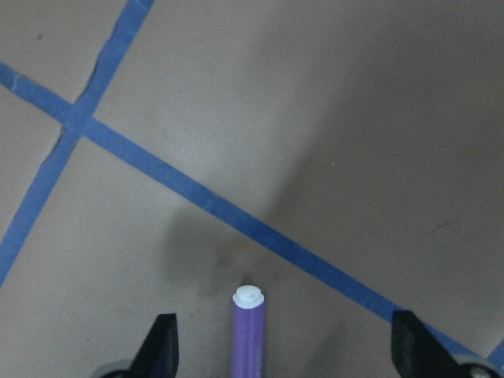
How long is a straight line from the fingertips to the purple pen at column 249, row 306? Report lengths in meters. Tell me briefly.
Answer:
The purple pen at column 249, row 306 lies roughly 0.019 m from the fingertips.
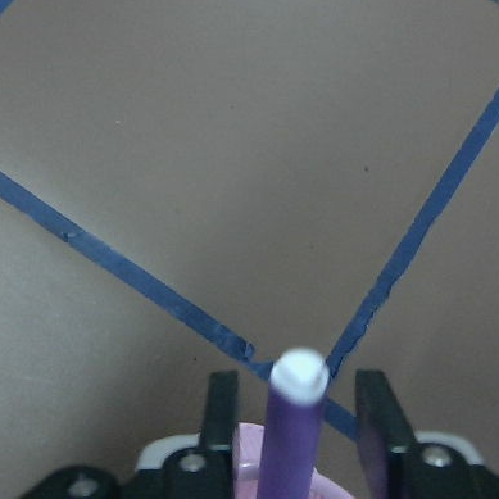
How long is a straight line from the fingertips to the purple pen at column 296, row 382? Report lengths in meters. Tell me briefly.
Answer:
The purple pen at column 296, row 382 lies roughly 0.006 m from the fingertips.
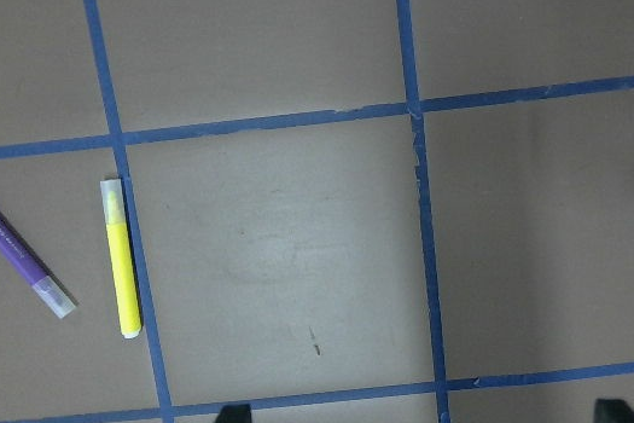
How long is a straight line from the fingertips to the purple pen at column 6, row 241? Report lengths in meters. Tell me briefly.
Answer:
The purple pen at column 6, row 241 lies roughly 0.434 m from the fingertips.
